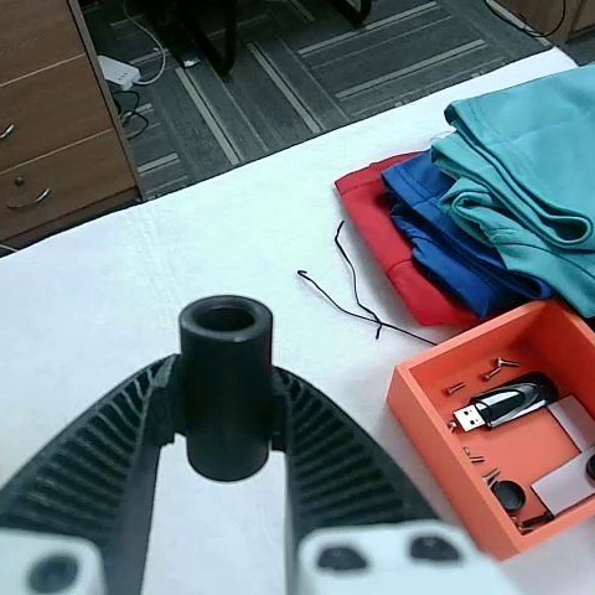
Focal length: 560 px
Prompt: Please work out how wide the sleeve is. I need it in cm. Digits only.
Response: 2.2

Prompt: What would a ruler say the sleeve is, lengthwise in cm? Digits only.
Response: 4.5

